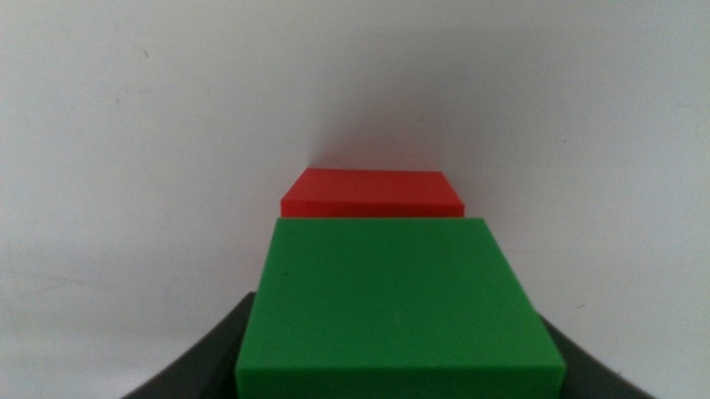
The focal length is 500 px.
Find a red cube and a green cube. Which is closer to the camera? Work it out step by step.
Red cube: pixel (372, 193), depth ≈ 14.1 cm
Green cube: pixel (398, 305), depth ≈ 8.8 cm
Compare the depths: 8.8 < 14.1
Answer: green cube
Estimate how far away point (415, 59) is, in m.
0.169
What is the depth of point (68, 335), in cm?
19.6
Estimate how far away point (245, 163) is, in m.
0.179
